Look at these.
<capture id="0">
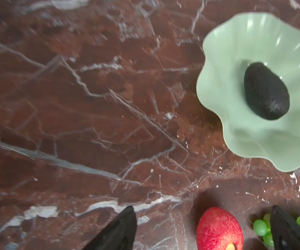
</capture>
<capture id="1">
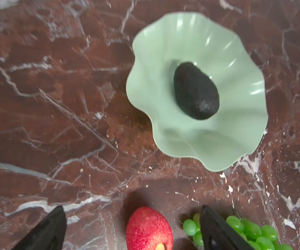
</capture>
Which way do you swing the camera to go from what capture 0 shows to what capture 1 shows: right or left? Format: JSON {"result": "right"}
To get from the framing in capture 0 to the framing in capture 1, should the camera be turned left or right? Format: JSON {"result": "right"}
